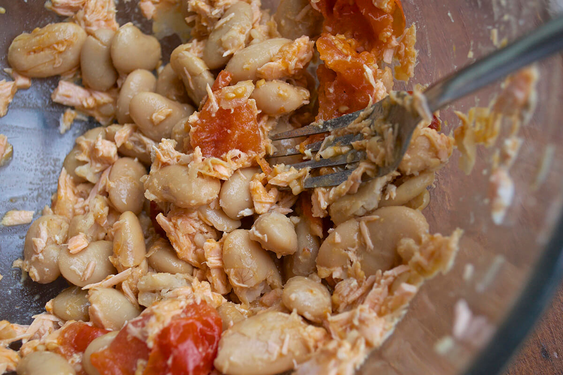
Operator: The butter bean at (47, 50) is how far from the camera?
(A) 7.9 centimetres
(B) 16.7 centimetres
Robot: B
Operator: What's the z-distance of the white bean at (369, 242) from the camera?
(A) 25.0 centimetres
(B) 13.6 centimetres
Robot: B
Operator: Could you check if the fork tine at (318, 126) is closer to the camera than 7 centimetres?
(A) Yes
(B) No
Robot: B
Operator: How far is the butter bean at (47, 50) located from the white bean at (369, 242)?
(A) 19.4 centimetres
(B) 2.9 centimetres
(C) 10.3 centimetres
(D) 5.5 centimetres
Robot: C
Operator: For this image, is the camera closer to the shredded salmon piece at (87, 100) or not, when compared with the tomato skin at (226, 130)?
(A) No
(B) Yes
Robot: A
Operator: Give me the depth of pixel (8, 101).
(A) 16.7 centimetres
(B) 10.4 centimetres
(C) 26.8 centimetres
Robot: A
